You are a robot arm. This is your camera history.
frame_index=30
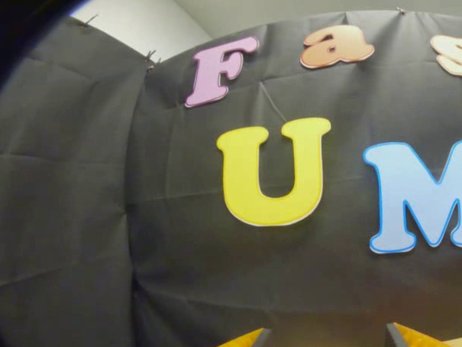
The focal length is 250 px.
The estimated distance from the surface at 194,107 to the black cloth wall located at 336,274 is 89.7 cm.
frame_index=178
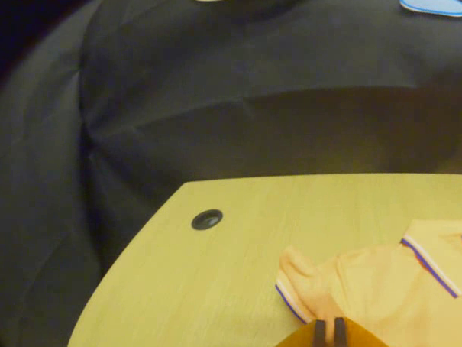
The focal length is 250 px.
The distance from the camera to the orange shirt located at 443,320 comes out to 11.4 cm.
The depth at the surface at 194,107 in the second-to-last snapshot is 101.1 cm.
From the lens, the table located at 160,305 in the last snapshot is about 25.8 cm away.
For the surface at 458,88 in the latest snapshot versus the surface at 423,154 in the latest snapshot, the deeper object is the surface at 423,154 in the latest snapshot.
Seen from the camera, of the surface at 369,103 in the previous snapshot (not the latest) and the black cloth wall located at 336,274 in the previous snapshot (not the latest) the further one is the surface at 369,103 in the previous snapshot (not the latest).
